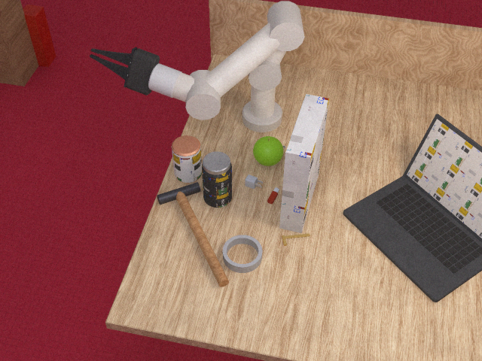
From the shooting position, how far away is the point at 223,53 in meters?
2.054

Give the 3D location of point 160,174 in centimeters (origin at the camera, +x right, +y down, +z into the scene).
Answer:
(-32.7, -2.6, 259.4)

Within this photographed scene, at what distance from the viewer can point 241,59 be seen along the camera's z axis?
1.595 meters

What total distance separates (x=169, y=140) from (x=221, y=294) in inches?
53.46

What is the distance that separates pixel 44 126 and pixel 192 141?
1.356 meters

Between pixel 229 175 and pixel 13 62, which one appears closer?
pixel 229 175

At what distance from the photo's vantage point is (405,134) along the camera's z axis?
5.964 feet

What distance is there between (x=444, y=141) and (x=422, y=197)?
0.526 feet

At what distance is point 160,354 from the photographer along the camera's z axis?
2.067m

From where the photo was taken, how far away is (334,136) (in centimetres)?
181.2

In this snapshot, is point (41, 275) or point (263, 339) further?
point (41, 275)

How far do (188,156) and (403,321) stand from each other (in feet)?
2.120

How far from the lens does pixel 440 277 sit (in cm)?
148.3

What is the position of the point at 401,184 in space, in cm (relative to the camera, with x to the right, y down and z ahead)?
(42.0, 1.1, 167.6)

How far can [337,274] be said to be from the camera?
150.1 centimetres

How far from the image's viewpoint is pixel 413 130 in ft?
6.005

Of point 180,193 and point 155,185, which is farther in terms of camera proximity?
point 155,185

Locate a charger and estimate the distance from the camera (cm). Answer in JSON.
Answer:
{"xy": [252, 182], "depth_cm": 165.9}
